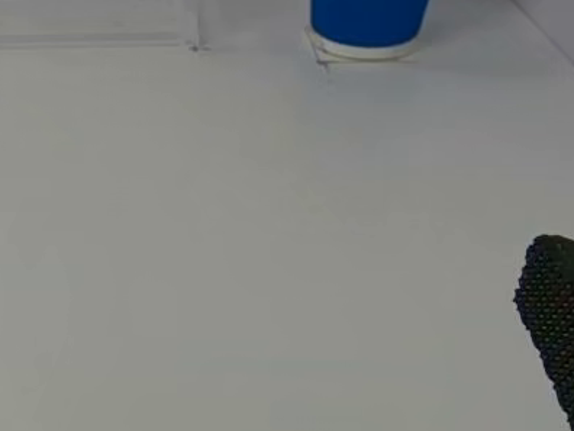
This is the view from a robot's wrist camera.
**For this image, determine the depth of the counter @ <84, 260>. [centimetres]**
36.1 centimetres

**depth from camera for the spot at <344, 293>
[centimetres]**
36.1 centimetres

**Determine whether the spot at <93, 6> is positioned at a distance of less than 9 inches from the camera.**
No

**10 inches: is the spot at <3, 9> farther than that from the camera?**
Yes

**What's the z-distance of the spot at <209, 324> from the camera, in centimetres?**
33.7 centimetres

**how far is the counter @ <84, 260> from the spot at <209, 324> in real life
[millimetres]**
60 millimetres

